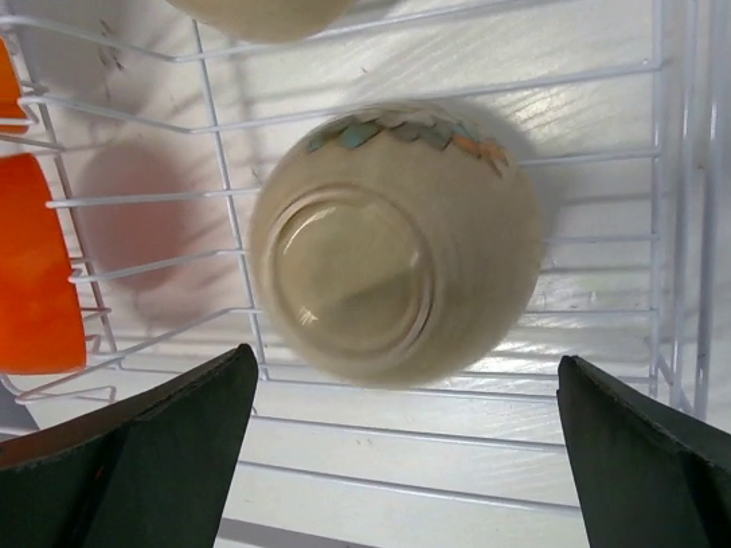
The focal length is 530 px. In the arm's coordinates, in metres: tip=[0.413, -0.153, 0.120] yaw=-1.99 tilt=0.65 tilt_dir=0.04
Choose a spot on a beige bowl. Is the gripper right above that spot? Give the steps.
Beige bowl: pixel (397, 234)
Going straight down, the gripper lands at: (423, 345)
Offset right in the image ≈ -0.008 m
Offset up in the image ≈ 0.035 m
Image right, in the arm's axes = (cos(yaw), sin(yaw)) = (cos(-1.99), sin(-1.99)) = (-0.407, -0.913)
Image up, in the arm's axes = (-sin(yaw), cos(yaw)) = (0.913, -0.407)
Move = offset right × image right + offset up × image up = -0.008 × (-0.407, -0.913) + 0.035 × (0.913, -0.407) = (0.035, -0.007) m
New position = tip + move = (0.413, -0.153) + (0.035, -0.007) = (0.448, -0.160) m
Distance to move = √(0.035² + (-0.007)²) = 0.036 m
Lined up (within 0.02 m)? 0.036 ≥ 0.02, so no
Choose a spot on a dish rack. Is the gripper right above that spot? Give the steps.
Dish rack: pixel (645, 325)
Going straight down, the gripper lands at: (423, 345)
Offset right in the image ≈ 0.072 m
Offset up in the image ≈ -0.016 m, after correcting for the viewing angle (in raw pixels, the point is above the landing spot)
Image right, in the arm's axes = (cos(yaw), sin(yaw)) = (cos(-1.99), sin(-1.99)) = (-0.407, -0.913)
Image up, in the arm's axes = (-sin(yaw), cos(yaw)) = (0.913, -0.407)
Move = offset right × image right + offset up × image up = 0.072 × (-0.407, -0.913) + (-0.016) × (0.913, -0.407) = (-0.044, -0.059) m
New position = tip + move = (0.413, -0.153) + (-0.044, -0.059) = (0.369, -0.212) m
Distance to move = √((-0.044)² + (-0.059)²) = 0.074 m
Lined up (within 0.02 m)? 0.074 ≥ 0.02, so no
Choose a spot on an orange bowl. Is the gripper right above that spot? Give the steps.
Orange bowl: pixel (42, 332)
Going straight down, the gripper lands at: (423, 345)
Offset right in the image ≈ -0.181 m
Offset up in the image ≈ -0.022 m, after correcting for the viewing angle (in raw pixels, the point is above the landing spot)
Image right, in the arm's axes = (cos(yaw), sin(yaw)) = (cos(-1.99), sin(-1.99)) = (-0.407, -0.913)
Image up, in the arm's axes = (-sin(yaw), cos(yaw)) = (0.913, -0.407)
Move = offset right × image right + offset up × image up = -0.181 × (-0.407, -0.913) + (-0.022) × (0.913, -0.407) = (0.054, 0.174) m
New position = tip + move = (0.413, -0.153) + (0.054, 0.174) = (0.467, 0.021) m
Distance to move = √(0.054² + 0.174²) = 0.182 m
Lined up (within 0.02 m)? 0.182 ≥ 0.02, so no
